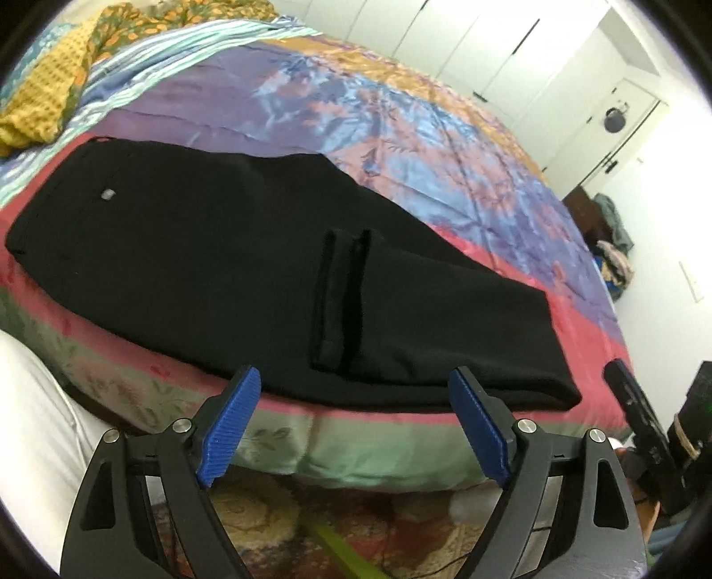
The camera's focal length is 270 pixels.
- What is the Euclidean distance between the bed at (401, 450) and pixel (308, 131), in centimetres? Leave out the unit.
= 41.5
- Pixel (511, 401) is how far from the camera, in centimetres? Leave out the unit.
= 20.4
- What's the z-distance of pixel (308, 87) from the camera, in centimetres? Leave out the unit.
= 44.3
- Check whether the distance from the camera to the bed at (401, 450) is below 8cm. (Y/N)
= N.
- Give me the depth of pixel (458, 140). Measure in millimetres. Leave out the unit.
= 582
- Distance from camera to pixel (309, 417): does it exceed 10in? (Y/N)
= N.
